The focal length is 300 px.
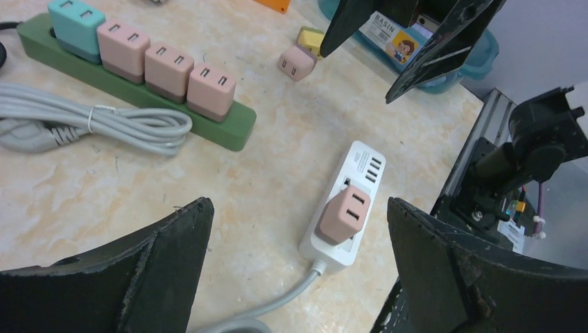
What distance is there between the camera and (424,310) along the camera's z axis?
104 mm

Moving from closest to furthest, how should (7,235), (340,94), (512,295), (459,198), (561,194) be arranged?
1. (512,295)
2. (7,235)
3. (459,198)
4. (340,94)
5. (561,194)

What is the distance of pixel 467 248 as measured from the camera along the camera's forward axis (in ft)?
0.277

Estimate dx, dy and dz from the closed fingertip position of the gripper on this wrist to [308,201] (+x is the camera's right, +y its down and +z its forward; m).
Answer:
(0.011, 0.020, 0.190)

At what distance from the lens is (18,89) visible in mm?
250

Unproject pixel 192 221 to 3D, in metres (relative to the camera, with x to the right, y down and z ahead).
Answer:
(-0.043, 0.022, 0.122)

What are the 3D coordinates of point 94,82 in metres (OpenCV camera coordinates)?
(-0.216, -0.088, 0.314)

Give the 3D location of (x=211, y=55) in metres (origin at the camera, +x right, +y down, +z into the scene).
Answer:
(-0.120, -0.153, 0.409)

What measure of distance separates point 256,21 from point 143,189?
1.121 ft

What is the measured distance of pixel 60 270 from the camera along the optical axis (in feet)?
0.198

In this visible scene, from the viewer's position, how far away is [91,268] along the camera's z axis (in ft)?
0.217

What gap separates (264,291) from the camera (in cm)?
27.1

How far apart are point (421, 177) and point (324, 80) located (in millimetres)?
206

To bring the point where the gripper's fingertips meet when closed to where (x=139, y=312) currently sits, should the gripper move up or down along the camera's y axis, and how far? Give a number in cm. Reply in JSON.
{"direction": "down", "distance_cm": 2.1}

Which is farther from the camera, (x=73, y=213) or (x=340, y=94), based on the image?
(x=340, y=94)

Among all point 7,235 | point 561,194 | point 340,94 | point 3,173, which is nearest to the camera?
point 7,235

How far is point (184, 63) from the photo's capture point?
0.279 metres

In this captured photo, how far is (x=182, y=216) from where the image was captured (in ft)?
0.378

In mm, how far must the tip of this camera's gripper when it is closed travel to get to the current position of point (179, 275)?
63

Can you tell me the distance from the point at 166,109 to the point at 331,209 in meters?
0.194

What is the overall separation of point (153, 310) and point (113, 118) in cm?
24.0

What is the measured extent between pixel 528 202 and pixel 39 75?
67.9cm

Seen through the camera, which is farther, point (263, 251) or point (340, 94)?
point (340, 94)

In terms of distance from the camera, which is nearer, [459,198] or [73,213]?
[73,213]

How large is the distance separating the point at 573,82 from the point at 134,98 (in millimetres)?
771

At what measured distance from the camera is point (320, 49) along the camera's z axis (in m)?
0.269

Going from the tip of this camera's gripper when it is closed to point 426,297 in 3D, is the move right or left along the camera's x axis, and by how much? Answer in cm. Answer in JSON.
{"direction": "right", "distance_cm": 4.4}
